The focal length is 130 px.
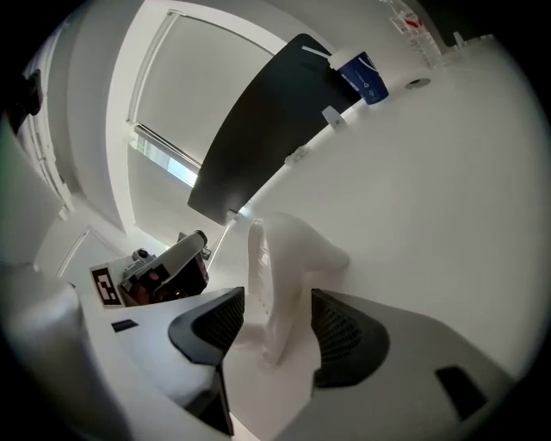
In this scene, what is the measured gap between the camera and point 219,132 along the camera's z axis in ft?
1.113

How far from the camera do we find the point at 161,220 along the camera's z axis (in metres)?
1.027

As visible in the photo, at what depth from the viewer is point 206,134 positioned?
564 mm

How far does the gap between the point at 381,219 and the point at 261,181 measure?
41.4 centimetres

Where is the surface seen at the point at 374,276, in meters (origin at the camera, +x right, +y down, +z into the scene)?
(0.091, 0.052, 0.100)

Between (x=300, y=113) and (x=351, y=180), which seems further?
(x=300, y=113)

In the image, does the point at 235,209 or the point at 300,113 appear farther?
the point at 235,209

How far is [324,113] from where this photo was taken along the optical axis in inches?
11.15

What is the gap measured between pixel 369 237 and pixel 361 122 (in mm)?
273

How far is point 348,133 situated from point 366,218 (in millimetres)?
229

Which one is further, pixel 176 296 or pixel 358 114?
pixel 358 114

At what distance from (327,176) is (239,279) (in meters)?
0.303

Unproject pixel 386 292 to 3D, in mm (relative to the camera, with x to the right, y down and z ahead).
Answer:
(94, 61, 84)

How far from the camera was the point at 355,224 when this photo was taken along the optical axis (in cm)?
14.3

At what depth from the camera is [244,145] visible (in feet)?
1.220

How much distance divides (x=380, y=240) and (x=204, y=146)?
83.6cm

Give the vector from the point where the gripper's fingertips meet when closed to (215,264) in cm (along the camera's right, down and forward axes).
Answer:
(-25.6, 13.4, 40.8)

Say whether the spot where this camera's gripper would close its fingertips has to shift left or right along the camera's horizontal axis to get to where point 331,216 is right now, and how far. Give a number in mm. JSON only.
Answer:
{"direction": "right", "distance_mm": 86}

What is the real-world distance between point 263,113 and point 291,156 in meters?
0.152

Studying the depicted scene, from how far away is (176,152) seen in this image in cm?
62.1

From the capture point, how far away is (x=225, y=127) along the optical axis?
328 millimetres

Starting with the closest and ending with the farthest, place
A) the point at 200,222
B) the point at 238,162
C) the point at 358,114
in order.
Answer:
the point at 358,114
the point at 238,162
the point at 200,222

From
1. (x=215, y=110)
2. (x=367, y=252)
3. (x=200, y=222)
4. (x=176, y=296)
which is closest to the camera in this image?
(x=367, y=252)

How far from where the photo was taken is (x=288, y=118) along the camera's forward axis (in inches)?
12.04

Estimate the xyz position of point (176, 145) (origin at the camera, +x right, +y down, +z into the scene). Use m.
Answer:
(-0.601, -0.456, 0.594)

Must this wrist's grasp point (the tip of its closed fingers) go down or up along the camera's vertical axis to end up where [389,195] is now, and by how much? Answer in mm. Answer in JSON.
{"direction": "up", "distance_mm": 82}

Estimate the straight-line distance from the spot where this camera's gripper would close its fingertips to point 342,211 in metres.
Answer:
0.133
